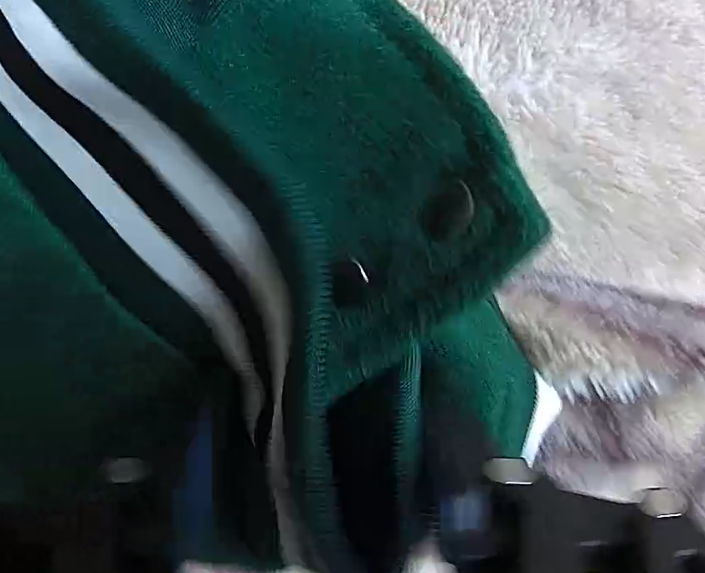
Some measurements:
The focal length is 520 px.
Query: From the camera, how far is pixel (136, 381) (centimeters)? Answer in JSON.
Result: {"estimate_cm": 11.2}
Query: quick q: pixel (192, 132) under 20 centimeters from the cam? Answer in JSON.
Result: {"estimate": true}
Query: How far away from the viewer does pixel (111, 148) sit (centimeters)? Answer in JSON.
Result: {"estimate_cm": 10.2}
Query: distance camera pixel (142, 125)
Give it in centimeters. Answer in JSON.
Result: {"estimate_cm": 9.8}
